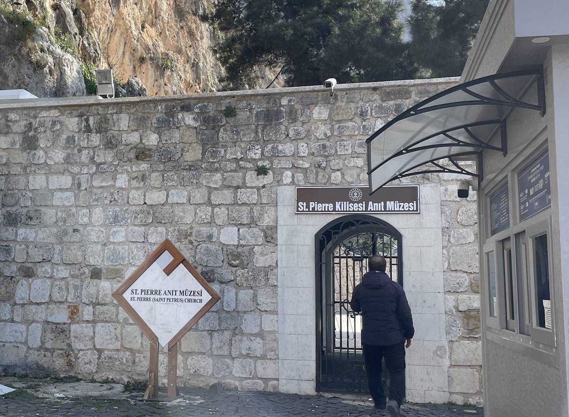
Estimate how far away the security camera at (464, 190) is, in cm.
541.0
